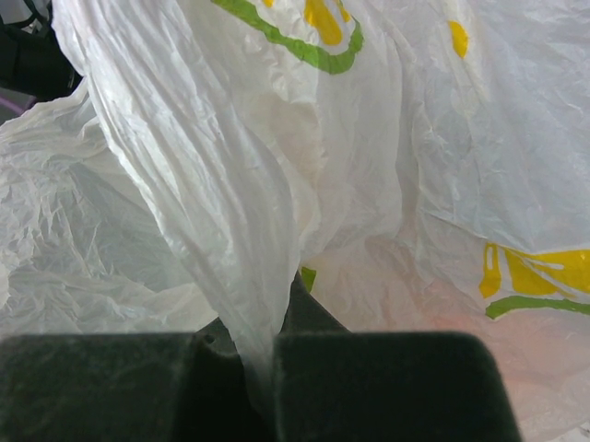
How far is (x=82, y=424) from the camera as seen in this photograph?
2.9 centimetres

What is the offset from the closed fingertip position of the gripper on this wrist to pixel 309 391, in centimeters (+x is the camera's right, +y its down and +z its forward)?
(0.7, -0.5, -11.9)

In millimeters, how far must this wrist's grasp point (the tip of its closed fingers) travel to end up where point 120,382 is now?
118

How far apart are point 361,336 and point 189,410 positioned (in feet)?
0.059

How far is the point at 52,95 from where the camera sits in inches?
15.36

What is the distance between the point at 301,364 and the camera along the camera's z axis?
32 mm

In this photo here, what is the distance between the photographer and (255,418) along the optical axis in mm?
64

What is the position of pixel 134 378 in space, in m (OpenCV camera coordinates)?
(-0.014, 0.014, 0.031)

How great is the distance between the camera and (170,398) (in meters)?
0.031

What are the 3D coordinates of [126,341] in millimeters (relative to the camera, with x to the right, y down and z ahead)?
(-16, 11, 34)

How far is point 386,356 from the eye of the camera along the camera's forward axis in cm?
3.2

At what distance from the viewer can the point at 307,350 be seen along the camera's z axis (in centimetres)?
3.3

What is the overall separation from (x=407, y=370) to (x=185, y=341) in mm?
21

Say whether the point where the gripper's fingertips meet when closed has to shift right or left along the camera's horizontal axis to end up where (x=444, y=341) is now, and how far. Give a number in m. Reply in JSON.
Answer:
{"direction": "right", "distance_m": 0.020}

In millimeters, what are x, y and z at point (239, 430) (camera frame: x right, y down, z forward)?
(-9, 33, 57)

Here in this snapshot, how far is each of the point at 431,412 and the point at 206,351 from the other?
0.93 inches

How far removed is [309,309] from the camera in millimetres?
93

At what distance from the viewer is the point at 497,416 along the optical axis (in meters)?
0.029
